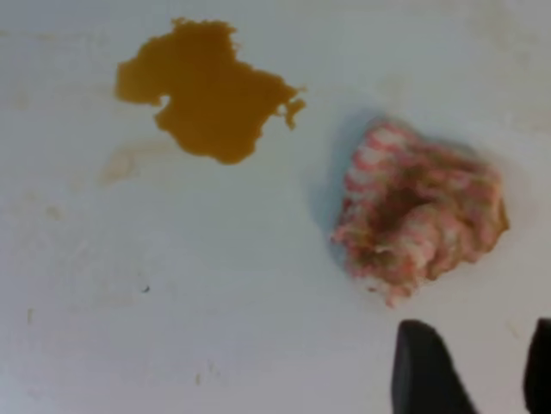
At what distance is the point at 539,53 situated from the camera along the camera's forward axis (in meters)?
0.332

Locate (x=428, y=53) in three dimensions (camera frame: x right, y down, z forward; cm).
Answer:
(10.4, -10.9, 33.9)

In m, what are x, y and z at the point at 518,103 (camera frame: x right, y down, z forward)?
(0.157, -0.074, 0.328)

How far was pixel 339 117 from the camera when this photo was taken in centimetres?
33.6

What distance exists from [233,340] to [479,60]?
23.4cm

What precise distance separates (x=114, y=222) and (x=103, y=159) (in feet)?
0.141

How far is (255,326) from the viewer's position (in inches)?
12.61

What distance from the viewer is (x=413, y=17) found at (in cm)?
34.5

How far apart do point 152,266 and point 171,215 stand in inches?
1.37

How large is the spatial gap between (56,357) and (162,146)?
5.84 inches

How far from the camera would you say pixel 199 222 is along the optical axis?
0.333 meters

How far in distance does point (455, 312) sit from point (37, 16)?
33.9cm

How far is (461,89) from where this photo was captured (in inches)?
13.10

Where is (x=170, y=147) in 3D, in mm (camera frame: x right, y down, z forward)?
(-62, -49, 342)

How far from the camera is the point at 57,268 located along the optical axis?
33.7 centimetres

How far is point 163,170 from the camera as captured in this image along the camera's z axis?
0.340 meters

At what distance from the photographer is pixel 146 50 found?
355mm

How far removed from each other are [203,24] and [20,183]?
16.1 centimetres
